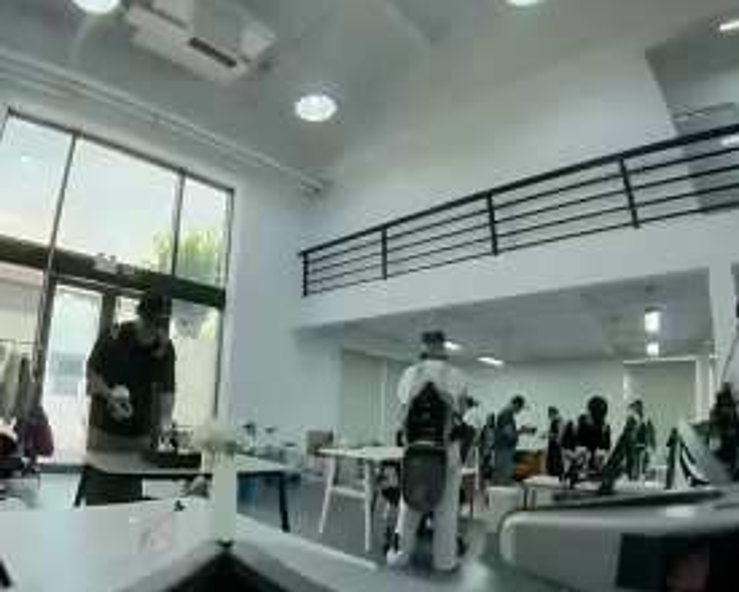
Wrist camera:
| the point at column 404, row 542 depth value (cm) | 277 |
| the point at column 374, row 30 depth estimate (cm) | 506 |
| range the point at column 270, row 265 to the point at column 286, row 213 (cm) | 97 |
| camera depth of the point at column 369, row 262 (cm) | 557 |
